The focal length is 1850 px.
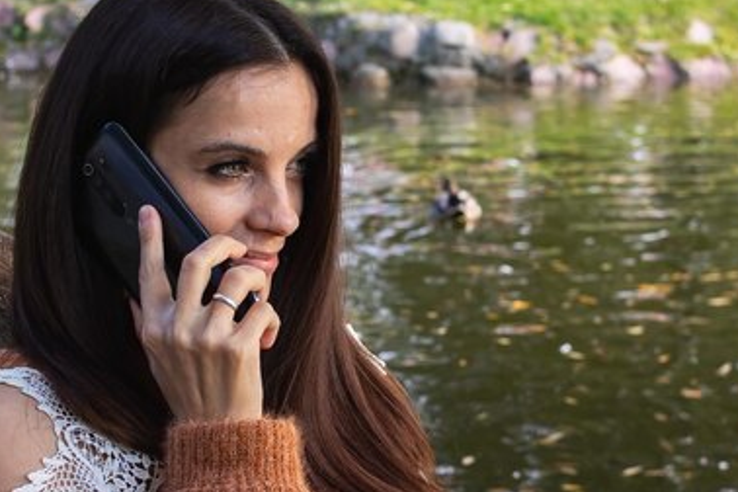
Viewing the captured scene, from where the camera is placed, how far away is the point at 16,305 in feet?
8.42

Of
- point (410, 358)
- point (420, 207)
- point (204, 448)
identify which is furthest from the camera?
point (420, 207)

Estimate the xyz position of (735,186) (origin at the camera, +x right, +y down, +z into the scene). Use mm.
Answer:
(2735, -445, 13784)

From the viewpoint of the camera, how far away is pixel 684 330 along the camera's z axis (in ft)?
31.4

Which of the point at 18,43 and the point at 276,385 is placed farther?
the point at 18,43

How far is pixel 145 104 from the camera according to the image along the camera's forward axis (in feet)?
8.36

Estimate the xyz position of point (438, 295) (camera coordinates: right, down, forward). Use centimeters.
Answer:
(40, 29, 1058)

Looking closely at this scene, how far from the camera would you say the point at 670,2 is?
22.6 metres

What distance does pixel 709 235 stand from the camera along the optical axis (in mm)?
12041

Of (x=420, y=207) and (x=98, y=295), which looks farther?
(x=420, y=207)

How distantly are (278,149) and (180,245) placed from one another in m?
0.22

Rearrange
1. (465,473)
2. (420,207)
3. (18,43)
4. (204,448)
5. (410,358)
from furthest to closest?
(18,43), (420,207), (410,358), (465,473), (204,448)

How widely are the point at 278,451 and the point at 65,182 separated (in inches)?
19.6

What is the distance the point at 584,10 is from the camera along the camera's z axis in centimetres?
2223

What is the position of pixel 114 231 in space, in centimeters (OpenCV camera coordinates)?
(-35, -2, 253)

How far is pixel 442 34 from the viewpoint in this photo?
21.3 m

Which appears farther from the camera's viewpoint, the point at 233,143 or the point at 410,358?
the point at 410,358

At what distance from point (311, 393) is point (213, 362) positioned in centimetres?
37

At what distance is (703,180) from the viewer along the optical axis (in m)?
14.0

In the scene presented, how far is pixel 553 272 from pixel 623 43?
10.9 metres

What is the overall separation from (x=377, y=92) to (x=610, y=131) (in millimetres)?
4144

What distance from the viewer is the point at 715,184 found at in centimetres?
1385

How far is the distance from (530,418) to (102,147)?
588 cm
